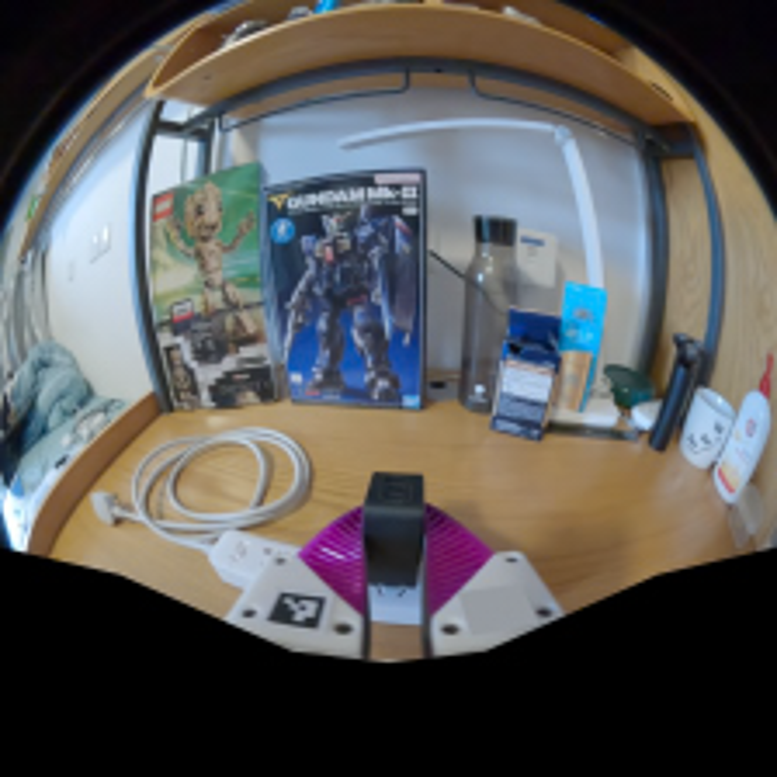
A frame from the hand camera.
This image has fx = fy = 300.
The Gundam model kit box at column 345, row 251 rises 29cm from the table.
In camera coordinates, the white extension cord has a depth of 21cm.
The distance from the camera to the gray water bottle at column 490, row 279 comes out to 33cm.
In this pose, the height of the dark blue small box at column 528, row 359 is 14cm.
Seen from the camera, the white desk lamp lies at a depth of 35cm.
